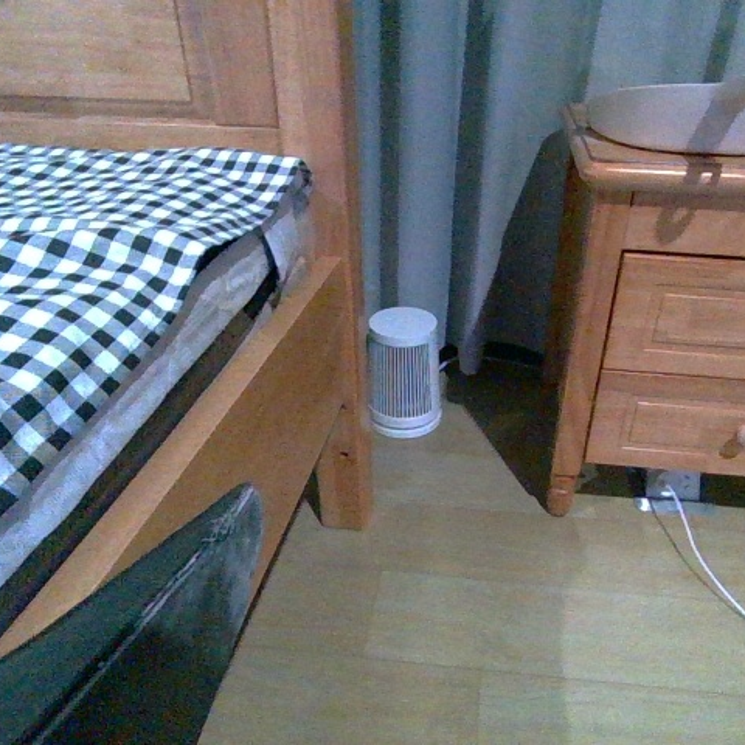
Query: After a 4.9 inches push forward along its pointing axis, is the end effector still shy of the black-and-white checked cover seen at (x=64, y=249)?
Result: Yep.
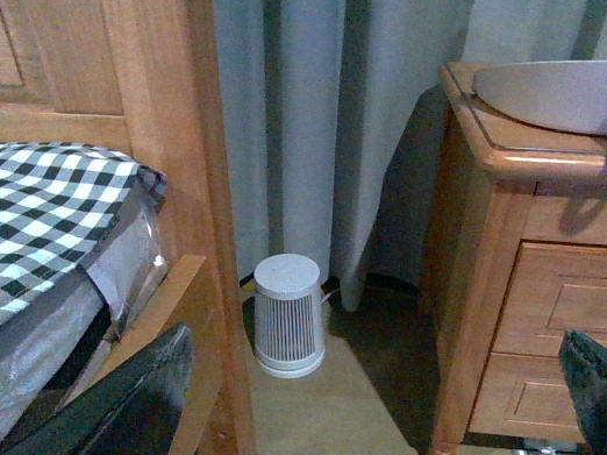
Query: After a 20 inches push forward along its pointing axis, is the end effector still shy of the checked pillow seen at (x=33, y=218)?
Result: Nope.
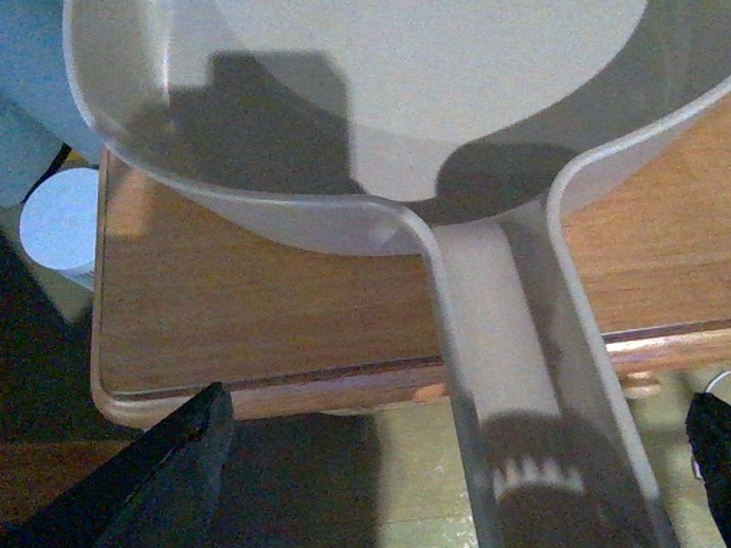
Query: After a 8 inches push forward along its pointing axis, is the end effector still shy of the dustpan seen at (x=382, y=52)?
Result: Nope.
